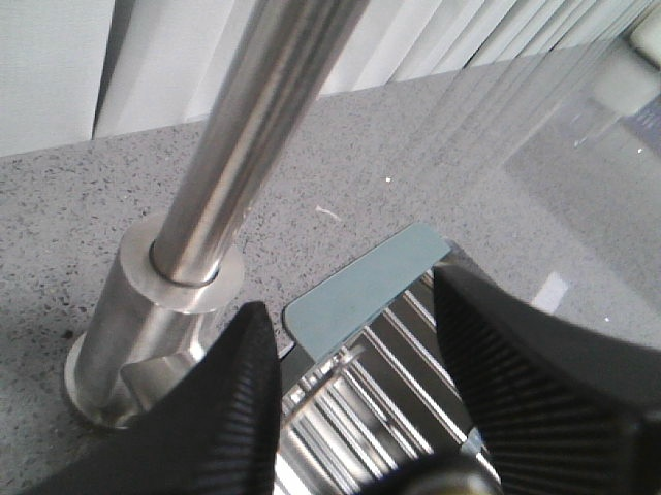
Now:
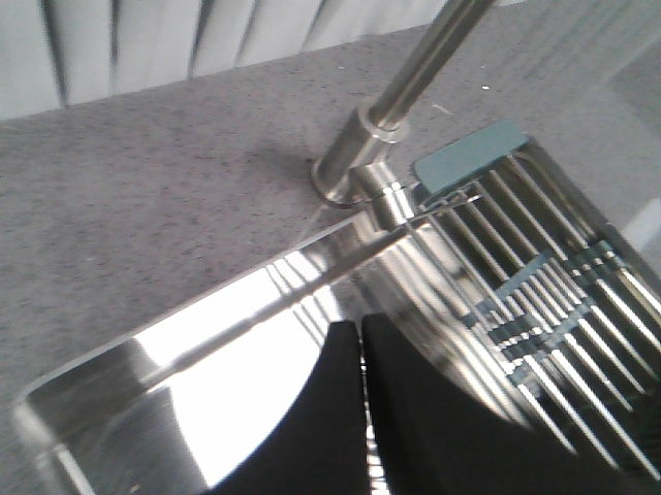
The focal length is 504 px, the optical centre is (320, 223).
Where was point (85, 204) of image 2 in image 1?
out of view
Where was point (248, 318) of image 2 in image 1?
out of view
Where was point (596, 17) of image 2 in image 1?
[503, 93]
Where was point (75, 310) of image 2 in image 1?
out of view
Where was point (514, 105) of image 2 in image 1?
[428, 202]
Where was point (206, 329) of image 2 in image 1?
out of view
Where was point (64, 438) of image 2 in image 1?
out of view
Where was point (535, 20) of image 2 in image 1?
[438, 96]
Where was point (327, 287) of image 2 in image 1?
out of view
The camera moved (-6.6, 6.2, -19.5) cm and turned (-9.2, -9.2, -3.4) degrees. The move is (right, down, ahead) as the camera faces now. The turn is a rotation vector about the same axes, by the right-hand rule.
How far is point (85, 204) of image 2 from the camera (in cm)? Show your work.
Same point in image 1: out of view, so can't triangulate
Depth ~ 35.4 cm
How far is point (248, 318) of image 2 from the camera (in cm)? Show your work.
Same point in image 1: out of view, so can't triangulate
Depth ~ 37.1 cm
